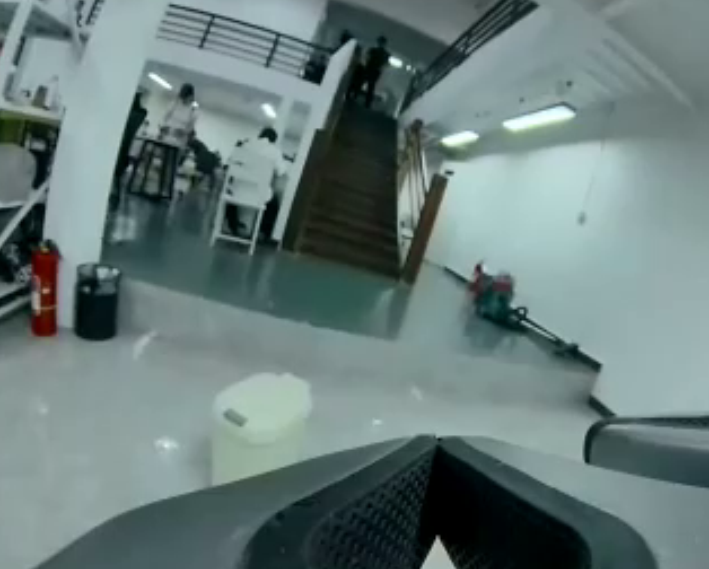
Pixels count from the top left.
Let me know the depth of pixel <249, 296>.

It's roughly 205.2 cm from the lens.

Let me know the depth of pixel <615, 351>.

It's roughly 220.5 cm from the lens.

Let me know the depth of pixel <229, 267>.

It's roughly 244.4 cm from the lens.

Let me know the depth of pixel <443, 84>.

It's roughly 432.4 cm from the lens.

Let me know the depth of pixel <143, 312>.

It's roughly 178.7 cm from the lens.

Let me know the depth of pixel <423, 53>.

It's roughly 668.7 cm from the lens.

